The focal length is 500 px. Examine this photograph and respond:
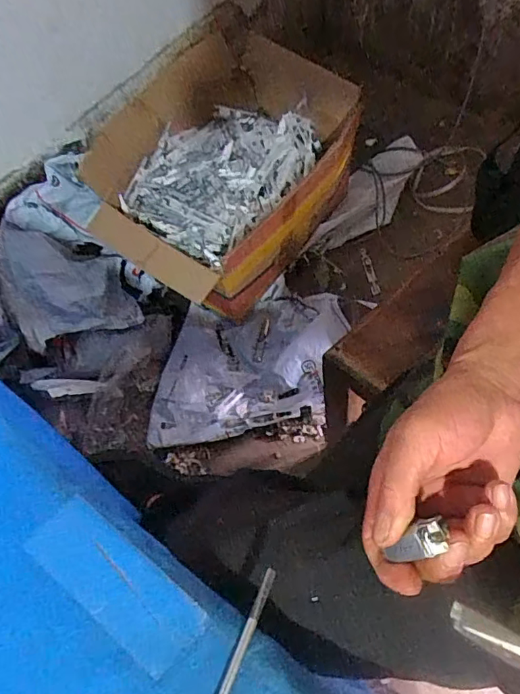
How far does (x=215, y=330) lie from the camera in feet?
3.504

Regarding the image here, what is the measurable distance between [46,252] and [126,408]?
12.34 inches

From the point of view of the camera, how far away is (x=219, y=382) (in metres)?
1.026

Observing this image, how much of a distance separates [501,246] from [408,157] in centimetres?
73.8

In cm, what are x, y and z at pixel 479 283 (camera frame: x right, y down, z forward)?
(19.2, -5.5, 41.6)

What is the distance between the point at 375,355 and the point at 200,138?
2.203 feet

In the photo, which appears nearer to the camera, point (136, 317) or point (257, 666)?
point (257, 666)

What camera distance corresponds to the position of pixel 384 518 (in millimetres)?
267

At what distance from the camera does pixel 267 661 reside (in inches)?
10.84

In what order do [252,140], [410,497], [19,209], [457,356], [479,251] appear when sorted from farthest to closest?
1. [252,140]
2. [19,209]
3. [479,251]
4. [457,356]
5. [410,497]

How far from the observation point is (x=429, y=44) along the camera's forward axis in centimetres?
108.5

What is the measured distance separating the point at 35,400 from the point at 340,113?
786mm

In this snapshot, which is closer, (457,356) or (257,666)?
(257,666)

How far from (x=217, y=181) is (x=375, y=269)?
1.271 ft

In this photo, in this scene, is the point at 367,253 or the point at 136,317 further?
the point at 367,253

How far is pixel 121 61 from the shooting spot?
1.198m

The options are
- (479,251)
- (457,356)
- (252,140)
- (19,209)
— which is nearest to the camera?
(457,356)

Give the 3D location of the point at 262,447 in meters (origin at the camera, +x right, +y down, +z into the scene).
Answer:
(0.009, 0.194, 0.968)

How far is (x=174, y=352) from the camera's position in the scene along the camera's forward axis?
105.1 centimetres

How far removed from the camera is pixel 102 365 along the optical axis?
974 millimetres

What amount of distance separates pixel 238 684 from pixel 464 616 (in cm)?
12.8

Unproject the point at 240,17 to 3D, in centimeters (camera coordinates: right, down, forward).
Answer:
(-3.5, -74.0, 118.3)

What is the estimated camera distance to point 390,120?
3.910 feet
